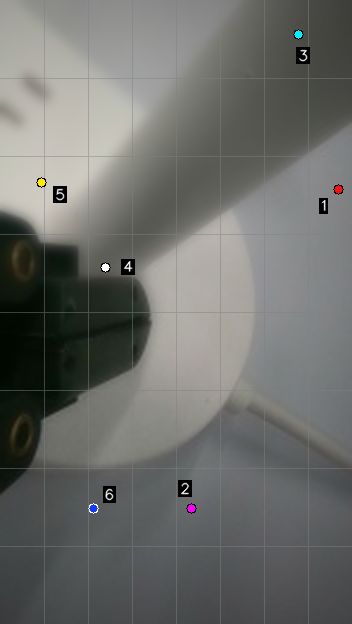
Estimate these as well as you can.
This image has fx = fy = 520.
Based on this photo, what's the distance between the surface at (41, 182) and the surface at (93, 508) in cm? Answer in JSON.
{"result_cm": 8.5}
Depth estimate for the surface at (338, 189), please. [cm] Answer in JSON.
{"result_cm": 23.7}
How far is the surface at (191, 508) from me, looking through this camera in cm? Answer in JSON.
{"result_cm": 15.4}
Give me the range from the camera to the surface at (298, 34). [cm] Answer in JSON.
{"result_cm": 5.8}
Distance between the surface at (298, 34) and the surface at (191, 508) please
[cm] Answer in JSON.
{"result_cm": 13.0}
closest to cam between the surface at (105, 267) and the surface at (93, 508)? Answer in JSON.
{"result": "surface at (105, 267)"}
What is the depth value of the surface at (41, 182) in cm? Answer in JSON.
{"result_cm": 12.1}
